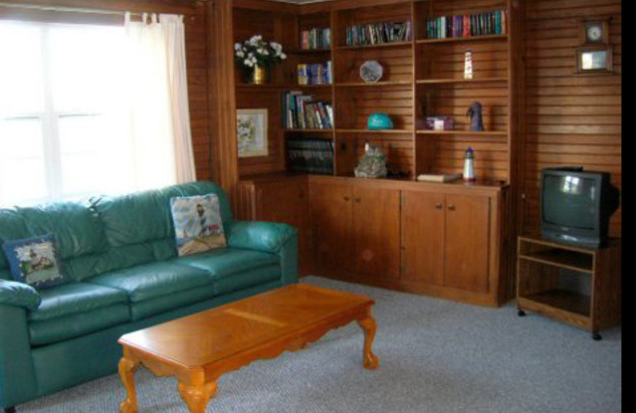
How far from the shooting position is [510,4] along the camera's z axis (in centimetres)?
512

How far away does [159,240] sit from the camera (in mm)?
5110

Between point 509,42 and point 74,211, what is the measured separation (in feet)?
10.3

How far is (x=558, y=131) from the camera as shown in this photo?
17.6 ft

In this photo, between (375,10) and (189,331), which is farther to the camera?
(375,10)

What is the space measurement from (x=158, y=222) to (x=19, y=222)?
3.17 ft

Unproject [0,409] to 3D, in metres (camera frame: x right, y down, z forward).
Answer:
(-1.59, 1.02, 3.69)

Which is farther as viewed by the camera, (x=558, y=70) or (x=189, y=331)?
(x=558, y=70)

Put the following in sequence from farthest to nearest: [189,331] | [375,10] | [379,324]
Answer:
[375,10]
[379,324]
[189,331]

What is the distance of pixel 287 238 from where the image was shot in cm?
510

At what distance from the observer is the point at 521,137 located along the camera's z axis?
5449 millimetres

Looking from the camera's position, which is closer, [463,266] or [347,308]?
[347,308]

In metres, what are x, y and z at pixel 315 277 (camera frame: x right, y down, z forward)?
(-0.03, 0.59, 6.24)

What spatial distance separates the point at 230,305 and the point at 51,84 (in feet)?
6.97

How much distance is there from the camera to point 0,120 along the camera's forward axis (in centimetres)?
477

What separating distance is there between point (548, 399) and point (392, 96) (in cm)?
304

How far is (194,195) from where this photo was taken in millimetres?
5360

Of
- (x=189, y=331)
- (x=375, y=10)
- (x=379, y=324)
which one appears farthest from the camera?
(x=375, y=10)

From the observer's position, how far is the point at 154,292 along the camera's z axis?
14.0ft

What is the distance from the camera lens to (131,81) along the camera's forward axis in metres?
5.33

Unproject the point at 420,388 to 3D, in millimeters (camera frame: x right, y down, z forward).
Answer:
(534, 950, 3927)

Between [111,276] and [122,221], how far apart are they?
1.69 ft

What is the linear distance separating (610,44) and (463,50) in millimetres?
1048
